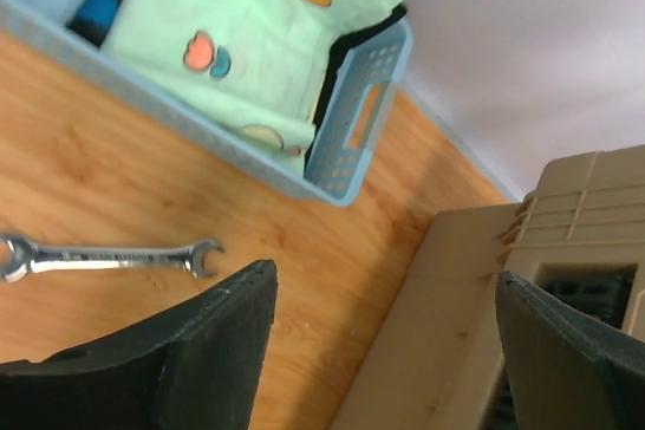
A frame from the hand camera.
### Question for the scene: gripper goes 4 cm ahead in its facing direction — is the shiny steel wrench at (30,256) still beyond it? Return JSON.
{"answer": true}

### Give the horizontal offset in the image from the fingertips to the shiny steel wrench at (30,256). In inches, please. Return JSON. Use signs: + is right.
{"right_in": -10.0}

